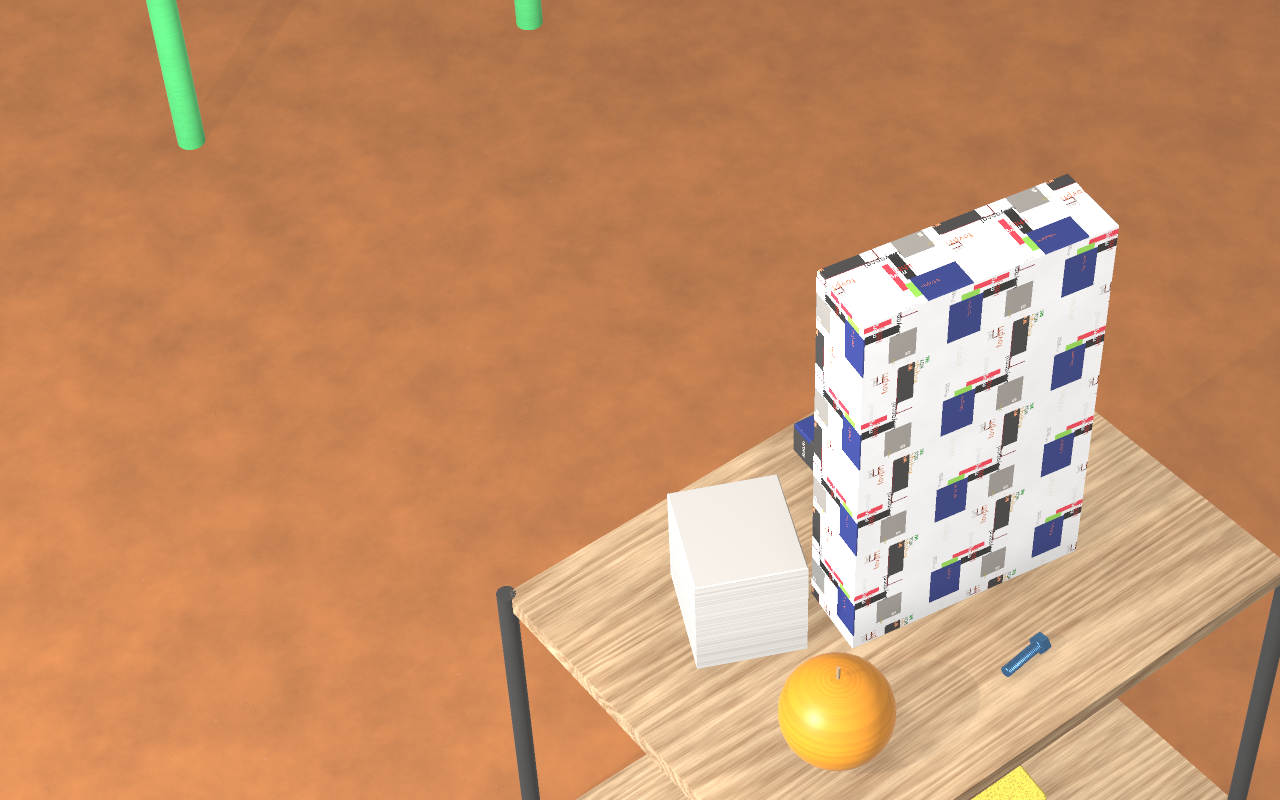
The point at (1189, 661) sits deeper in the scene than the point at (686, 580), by 0.38 m.
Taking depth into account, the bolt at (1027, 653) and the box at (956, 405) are 0.20 m apart.
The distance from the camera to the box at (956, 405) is 1.53 m.
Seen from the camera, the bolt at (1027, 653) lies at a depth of 1.63 m.
